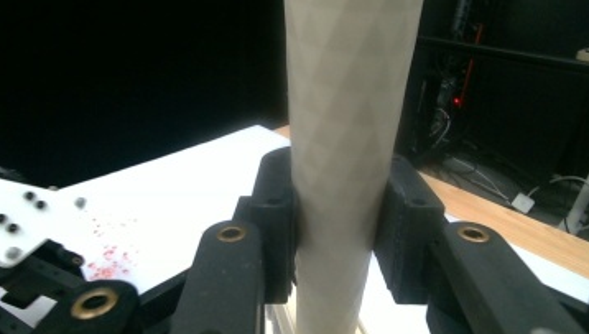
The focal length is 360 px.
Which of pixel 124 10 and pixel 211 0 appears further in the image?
pixel 211 0

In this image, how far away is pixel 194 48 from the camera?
0.86m

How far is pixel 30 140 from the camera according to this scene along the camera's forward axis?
2.178 feet

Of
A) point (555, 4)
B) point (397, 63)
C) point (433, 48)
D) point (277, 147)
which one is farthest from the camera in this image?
point (555, 4)

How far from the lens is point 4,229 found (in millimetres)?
177

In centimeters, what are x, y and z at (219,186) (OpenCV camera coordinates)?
(-9.6, 2.5, 46.5)

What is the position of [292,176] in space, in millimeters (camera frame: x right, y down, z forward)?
(-1, 2, 89)

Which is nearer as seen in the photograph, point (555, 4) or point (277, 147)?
point (277, 147)

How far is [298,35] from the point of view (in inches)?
2.51

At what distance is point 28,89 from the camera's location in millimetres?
636

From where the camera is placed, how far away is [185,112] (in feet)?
2.94

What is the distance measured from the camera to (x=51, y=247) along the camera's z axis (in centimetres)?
24.6

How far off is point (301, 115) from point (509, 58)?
41.78 inches

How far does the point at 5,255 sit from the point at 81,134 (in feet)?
2.09

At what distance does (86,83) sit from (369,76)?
0.78 meters

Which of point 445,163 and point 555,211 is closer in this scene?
point 555,211

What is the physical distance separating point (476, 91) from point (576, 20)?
48.6 centimetres

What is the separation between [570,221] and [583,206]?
8.3 cm

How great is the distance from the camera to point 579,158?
1.39 m

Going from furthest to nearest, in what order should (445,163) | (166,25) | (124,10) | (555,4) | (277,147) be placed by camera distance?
(445,163) > (555,4) > (166,25) > (124,10) > (277,147)

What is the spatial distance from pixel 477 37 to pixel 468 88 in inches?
9.73

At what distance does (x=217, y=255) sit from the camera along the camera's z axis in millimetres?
64

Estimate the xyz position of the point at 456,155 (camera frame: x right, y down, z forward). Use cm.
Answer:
(88.1, -6.3, 192.0)
